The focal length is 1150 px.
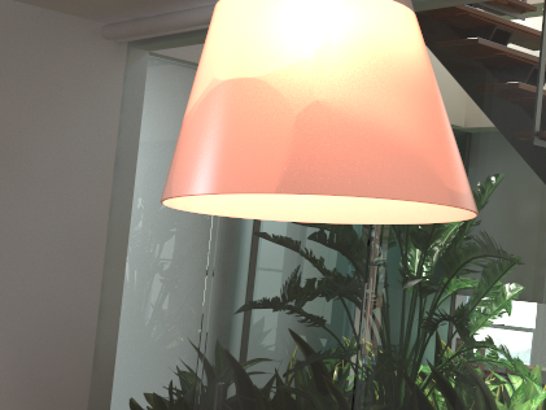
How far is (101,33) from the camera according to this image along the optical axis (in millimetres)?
5234

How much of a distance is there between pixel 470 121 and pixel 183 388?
1.78 m

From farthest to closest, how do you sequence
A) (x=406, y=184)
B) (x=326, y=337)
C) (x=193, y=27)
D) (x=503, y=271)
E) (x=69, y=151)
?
(x=69, y=151), (x=193, y=27), (x=326, y=337), (x=503, y=271), (x=406, y=184)

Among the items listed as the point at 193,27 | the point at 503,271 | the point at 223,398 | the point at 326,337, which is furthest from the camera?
the point at 193,27

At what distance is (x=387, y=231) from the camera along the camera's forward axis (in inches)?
149

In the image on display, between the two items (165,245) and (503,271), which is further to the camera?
(165,245)

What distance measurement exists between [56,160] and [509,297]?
8.06 feet

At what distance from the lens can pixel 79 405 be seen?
5207 mm

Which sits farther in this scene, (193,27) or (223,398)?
(193,27)

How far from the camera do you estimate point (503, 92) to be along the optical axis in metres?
3.45

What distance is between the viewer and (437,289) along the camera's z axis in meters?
3.57

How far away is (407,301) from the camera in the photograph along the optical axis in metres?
3.67

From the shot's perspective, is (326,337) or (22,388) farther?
(22,388)

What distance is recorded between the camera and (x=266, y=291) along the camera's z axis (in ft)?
14.0

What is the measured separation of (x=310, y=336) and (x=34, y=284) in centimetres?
156

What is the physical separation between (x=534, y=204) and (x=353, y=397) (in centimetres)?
97

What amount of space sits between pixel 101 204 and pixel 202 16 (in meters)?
1.10

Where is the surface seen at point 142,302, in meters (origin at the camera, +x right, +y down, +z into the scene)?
(-0.55, 0.42, 4.97)

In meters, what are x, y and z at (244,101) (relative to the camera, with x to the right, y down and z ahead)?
(-0.03, -0.10, 1.17)

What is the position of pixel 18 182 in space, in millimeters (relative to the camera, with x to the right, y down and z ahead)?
(-1075, -95, 5014)

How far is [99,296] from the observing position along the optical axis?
526 centimetres

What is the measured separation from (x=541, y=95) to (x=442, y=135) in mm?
2226

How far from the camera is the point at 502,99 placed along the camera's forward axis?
3453 millimetres
